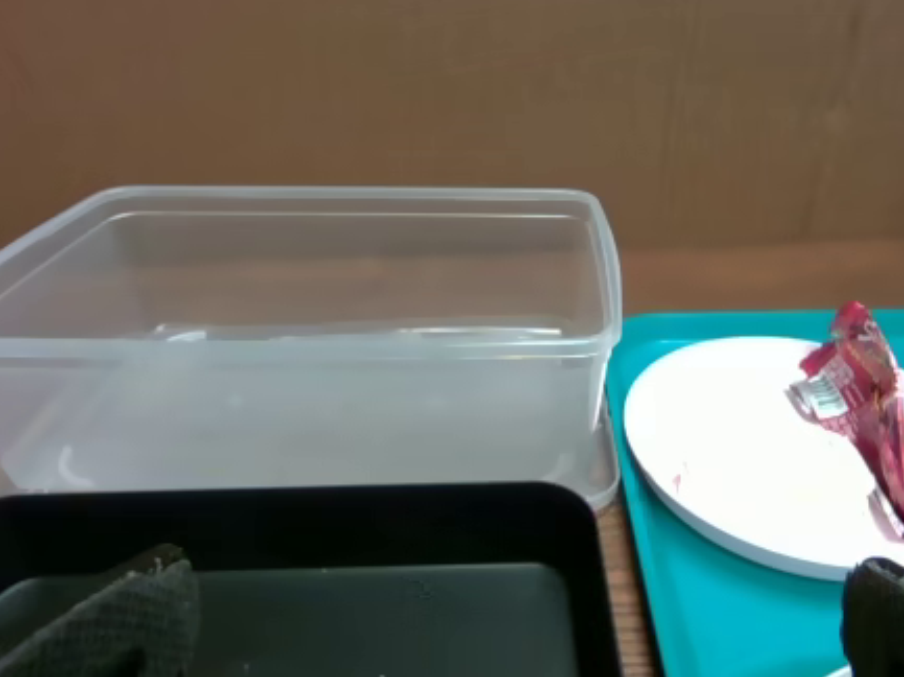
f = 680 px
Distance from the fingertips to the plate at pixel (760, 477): 28 cm.
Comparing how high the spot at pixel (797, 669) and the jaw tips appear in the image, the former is lower.
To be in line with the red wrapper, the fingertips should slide 18 cm right.
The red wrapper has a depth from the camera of 37 cm.
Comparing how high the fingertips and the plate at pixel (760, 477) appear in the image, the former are lower.
